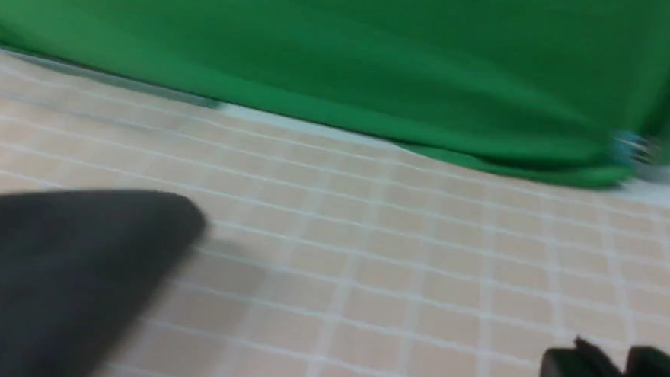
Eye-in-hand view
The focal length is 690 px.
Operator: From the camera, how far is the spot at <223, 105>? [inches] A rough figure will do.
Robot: about 27 inches
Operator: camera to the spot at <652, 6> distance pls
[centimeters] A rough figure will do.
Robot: about 57 centimeters
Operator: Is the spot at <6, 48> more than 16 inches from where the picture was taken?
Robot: yes
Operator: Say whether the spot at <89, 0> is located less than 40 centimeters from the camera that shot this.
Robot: no
